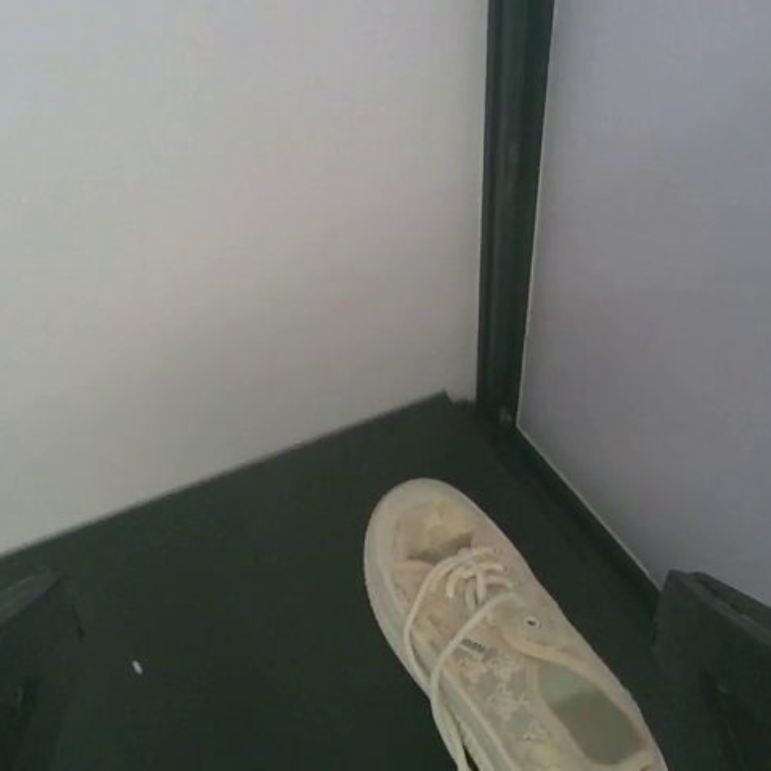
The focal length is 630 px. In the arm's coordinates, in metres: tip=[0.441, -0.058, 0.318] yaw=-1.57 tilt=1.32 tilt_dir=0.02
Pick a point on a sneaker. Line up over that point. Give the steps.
Sneaker: pixel (524, 699)
Going straight down, the gripper lands: below the image
Gap right in the image: about 0.058 m
Gap up in the image: about 0.088 m
Image right, in the arm's axes = (cos(yaw), sin(yaw)) = (cos(-1.57), sin(-1.57)) = (0.001, -1.000)
Image up, in the arm's axes = (-sin(yaw), cos(yaw)) = (1.000, 0.001)
Move = gap right * image right + gap up * image up = 0.058 * (0.001, -1.000) + 0.088 * (1.000, 0.001) = (0.088, -0.058) m
Goal = tip + move = (0.441, -0.058) + (0.088, -0.058) = (0.529, -0.116) m
Length of the move = sqrt(0.088^2 + (-0.058)^2) = 0.105 m
Already lined up (within 0.02 m)? 0.105 >= 0.02, so no
